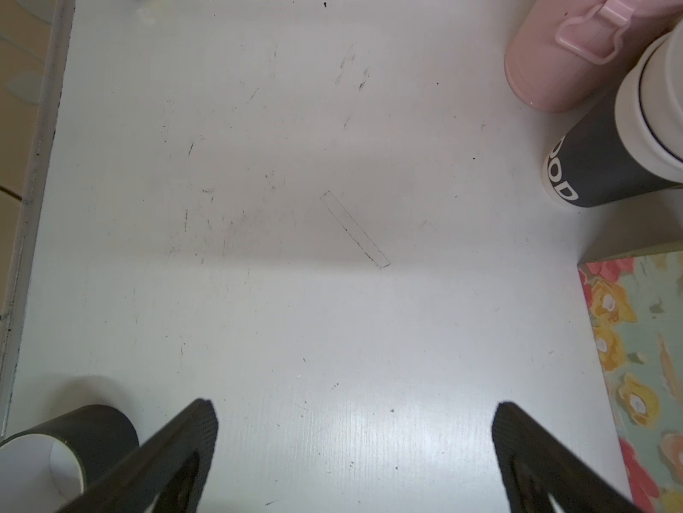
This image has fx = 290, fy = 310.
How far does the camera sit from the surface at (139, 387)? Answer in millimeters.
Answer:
Depth: 273 mm.
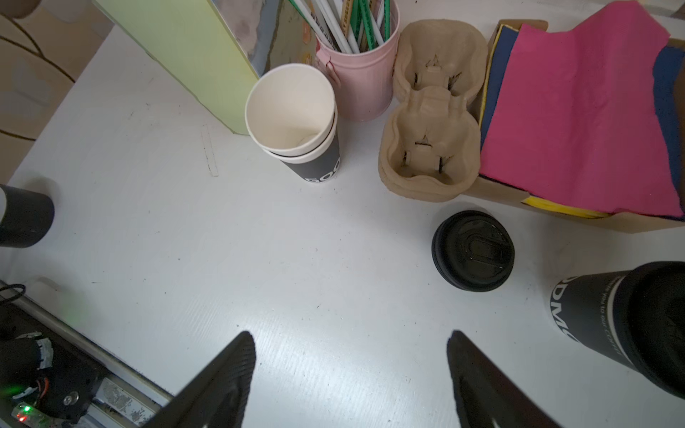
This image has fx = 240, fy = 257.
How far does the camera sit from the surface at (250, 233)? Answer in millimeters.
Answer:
Depth: 343 mm.
